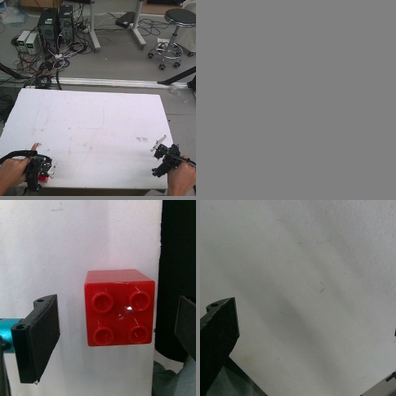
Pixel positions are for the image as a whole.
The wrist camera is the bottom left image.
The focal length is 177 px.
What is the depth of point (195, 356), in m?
0.084
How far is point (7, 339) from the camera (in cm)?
7.5
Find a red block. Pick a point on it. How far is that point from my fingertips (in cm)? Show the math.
Where the fingertips would meet: pixel (116, 308), depth ≈ 11.2 cm
Red block: pixel (119, 307), depth ≈ 7.5 cm
Ahead = object depth − fingertip depth = 7.5 − 11.2 = -3.7 cm
Right of the fingertips ≈ -0.2 cm
Down from the fingertips ≈ -0.3 cm
Distance = √(ahead² + right² + down²) = √((-3.7)² + (-0.2)² + (-0.3)²) = 3.7 cm
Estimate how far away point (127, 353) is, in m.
0.137
